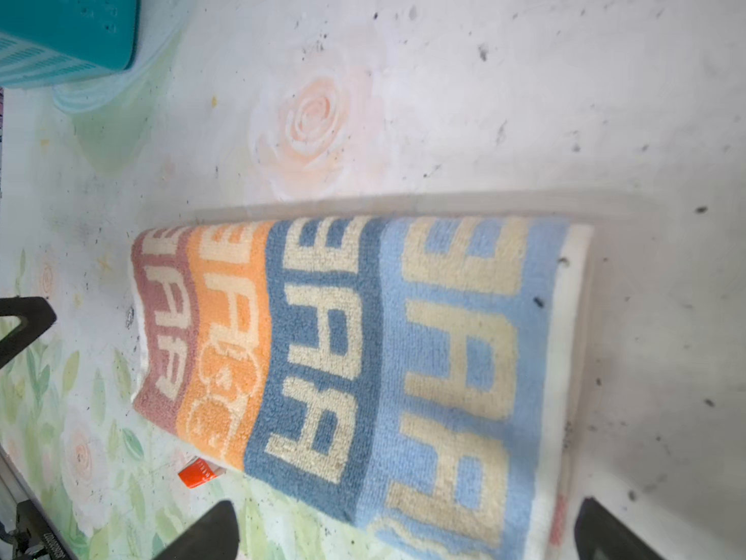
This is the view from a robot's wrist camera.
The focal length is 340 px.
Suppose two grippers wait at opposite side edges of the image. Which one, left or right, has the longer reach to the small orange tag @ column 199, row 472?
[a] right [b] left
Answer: [a] right
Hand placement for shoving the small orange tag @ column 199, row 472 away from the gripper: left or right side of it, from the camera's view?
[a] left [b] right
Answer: [b] right
